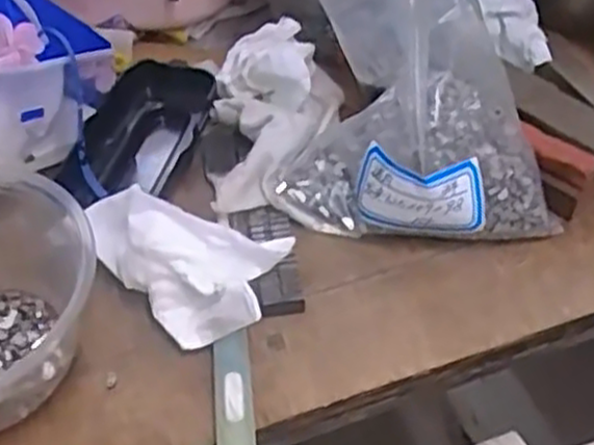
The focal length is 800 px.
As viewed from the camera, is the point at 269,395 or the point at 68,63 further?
the point at 68,63

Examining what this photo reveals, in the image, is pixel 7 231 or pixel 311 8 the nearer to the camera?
pixel 7 231

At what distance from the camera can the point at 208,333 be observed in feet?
1.052

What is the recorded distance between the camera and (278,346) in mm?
332

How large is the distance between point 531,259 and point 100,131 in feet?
0.701

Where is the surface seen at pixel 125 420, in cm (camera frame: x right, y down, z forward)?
(-6.7, 7.7, 31.0)

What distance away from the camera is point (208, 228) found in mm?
320

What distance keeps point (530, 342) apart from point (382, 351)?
2.45 inches

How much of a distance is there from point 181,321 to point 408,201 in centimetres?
10.5

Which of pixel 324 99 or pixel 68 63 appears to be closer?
pixel 68 63

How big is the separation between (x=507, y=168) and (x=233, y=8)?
0.211m

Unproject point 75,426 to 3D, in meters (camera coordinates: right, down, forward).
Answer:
(-0.087, 0.080, 0.311)

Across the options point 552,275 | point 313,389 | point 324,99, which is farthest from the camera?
point 324,99

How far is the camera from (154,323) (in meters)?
0.336

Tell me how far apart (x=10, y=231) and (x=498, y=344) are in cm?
22.9

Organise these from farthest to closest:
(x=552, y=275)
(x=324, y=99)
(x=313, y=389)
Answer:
(x=324, y=99), (x=552, y=275), (x=313, y=389)

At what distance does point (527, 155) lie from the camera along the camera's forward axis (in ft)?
1.166

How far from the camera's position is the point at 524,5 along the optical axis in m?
0.414

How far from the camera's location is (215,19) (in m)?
0.473

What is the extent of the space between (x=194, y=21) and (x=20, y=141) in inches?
5.64

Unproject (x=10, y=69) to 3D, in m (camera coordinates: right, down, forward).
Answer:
(-0.123, -0.066, 0.342)

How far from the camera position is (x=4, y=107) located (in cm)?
34.5

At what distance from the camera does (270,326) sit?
33.8 centimetres
